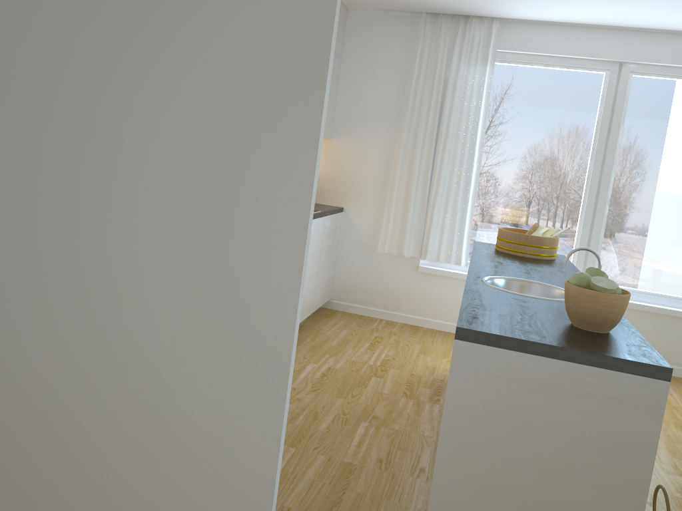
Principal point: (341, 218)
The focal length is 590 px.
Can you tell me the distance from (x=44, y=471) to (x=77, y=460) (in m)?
0.08

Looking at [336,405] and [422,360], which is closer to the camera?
[336,405]

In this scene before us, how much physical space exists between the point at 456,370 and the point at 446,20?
12.7 ft

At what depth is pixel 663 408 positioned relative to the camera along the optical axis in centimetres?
165

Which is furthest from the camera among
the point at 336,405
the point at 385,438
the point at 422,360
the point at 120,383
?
the point at 422,360

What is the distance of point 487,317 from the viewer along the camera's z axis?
1940 millimetres

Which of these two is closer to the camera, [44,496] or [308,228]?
[308,228]

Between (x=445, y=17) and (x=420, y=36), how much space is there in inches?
10.2

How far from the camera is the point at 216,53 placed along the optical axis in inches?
37.3

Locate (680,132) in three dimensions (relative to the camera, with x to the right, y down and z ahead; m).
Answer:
(2.73, -0.70, 4.75)

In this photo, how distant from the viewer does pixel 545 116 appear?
4.98 meters

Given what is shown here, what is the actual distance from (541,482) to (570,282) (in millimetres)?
642

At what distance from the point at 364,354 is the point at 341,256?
50.8 inches

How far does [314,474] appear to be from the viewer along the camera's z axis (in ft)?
8.60

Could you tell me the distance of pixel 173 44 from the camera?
97 cm

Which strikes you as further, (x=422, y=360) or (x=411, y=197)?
(x=411, y=197)

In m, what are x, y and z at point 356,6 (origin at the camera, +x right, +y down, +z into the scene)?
(0.14, -1.83, 5.11)

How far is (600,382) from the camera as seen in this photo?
1.69m

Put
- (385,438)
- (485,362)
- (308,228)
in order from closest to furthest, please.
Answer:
(308,228) → (485,362) → (385,438)

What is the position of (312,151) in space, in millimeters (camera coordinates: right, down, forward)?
(-44, -105, 920)

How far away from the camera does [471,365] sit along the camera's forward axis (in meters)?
1.78

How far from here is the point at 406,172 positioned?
514cm

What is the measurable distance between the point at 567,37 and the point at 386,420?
3.42 meters
